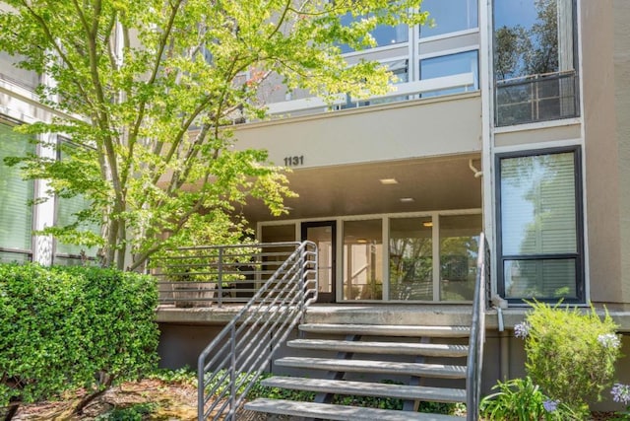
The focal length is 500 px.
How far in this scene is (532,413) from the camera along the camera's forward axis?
461 centimetres

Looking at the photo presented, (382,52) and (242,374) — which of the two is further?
(382,52)

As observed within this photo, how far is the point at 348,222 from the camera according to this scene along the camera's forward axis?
501 inches

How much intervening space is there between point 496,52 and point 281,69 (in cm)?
286

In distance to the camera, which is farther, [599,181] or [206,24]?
[206,24]

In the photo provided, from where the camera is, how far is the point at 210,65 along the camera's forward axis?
667 cm

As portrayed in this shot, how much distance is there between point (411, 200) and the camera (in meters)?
10.8

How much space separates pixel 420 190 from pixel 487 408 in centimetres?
527

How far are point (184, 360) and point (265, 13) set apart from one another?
4.80m

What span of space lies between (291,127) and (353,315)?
3503 millimetres

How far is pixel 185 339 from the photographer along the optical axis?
719 cm

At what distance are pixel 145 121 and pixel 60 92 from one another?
1100 millimetres

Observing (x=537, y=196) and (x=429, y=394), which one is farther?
(x=537, y=196)

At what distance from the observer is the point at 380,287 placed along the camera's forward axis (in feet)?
40.3

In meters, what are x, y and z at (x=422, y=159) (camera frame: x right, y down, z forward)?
(1.61, -0.76, 7.45)

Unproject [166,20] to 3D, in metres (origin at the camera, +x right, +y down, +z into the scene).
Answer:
(-1.87, -2.39, 6.29)

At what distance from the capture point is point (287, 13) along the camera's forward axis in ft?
21.4

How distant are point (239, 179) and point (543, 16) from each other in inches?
179

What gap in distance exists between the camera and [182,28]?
628cm

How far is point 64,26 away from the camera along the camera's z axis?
588 centimetres

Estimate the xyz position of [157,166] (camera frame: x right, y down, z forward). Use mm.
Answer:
(-2129, -597, 6730)

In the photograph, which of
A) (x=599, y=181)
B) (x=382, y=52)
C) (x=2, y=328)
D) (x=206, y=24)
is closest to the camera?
(x=2, y=328)

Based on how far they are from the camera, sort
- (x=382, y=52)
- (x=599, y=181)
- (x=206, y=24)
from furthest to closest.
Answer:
(x=382, y=52)
(x=206, y=24)
(x=599, y=181)
